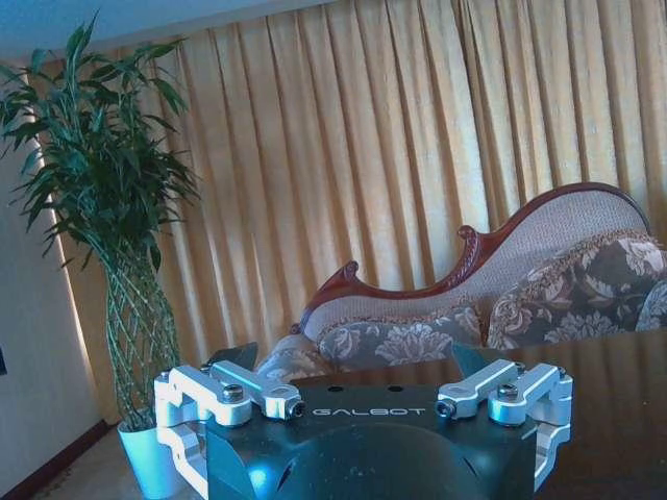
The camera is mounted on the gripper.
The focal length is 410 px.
- distance camera the spot at (x=352, y=93)
(Unit: m)
- 2.41 m.
- distance camera the spot at (x=251, y=85)
(Unit: m)
- 2.44 m.
- distance camera the spot at (x=55, y=106)
(Unit: m)
- 1.74 m.
